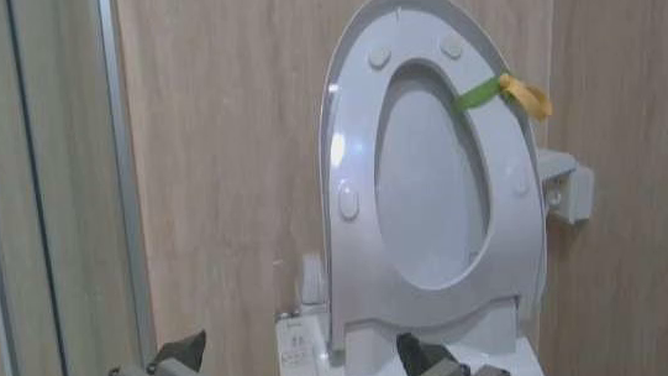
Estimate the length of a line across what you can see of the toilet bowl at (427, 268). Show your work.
Actual size ≈ 46.7 cm
Edges: (300, 300), (544, 239)
Apparent size = √((544 − 300)² + (300 − 239)²) = 252 px
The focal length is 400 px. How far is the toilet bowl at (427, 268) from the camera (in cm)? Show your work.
Distance from the camera = focal length × actual size / apparent size = 400 × 46.7 / 252 = 74.1 cm
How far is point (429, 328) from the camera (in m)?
0.726
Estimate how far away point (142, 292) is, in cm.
97.6
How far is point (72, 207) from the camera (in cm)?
82.4
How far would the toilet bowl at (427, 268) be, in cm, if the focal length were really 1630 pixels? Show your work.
Distance from the camera = focal length × actual size / apparent size = 1630 × 46.7 / 252 = 302.1 cm
